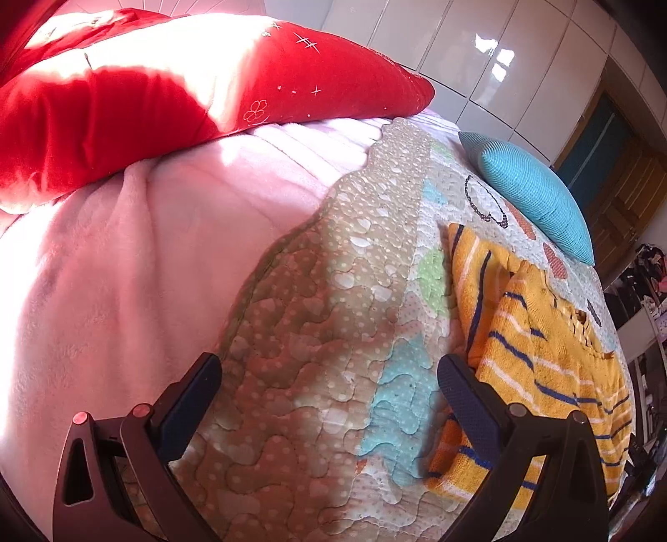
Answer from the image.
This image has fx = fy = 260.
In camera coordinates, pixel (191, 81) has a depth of 157 mm.
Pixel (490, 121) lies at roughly 1363 mm from the camera.
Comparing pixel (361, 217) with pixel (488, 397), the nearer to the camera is pixel (488, 397).
